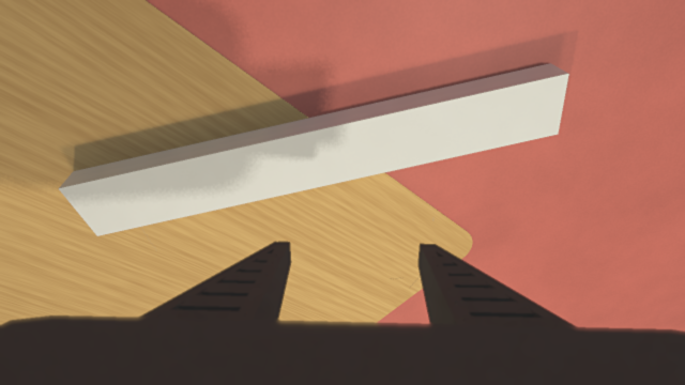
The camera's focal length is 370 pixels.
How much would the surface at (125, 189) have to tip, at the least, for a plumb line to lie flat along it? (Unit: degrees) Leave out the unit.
90

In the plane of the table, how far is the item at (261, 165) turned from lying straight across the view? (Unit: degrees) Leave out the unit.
11

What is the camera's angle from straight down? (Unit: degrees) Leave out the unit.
37

